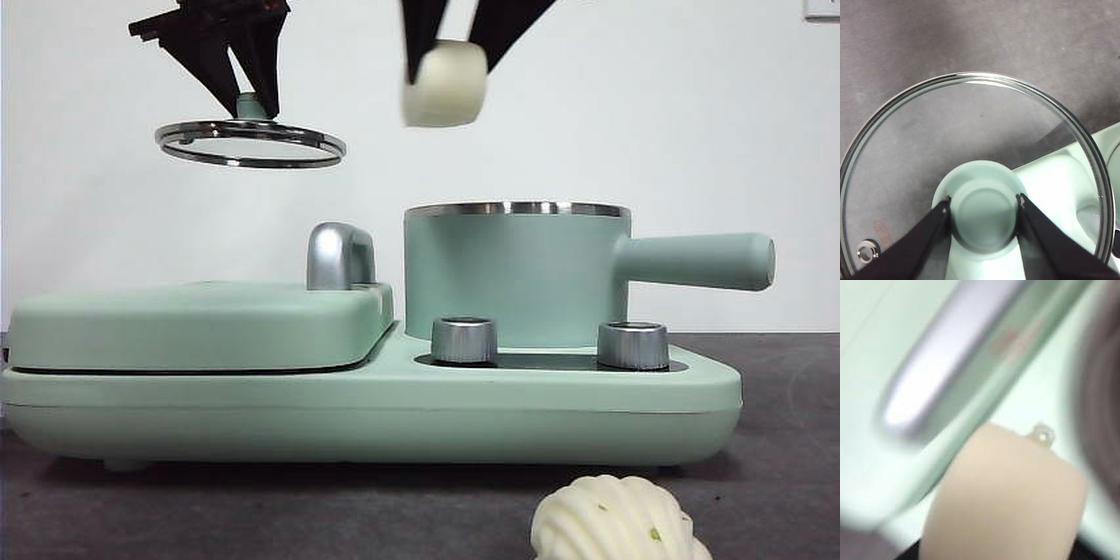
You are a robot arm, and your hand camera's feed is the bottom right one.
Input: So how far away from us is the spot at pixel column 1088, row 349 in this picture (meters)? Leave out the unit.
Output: 0.180
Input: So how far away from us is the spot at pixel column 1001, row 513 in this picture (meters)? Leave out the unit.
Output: 0.097
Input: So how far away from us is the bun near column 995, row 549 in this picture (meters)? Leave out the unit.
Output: 0.094
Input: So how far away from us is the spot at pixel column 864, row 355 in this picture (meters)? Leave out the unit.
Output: 0.224
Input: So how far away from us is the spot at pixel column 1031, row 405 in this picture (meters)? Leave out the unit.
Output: 0.254
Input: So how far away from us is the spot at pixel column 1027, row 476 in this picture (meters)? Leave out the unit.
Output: 0.102
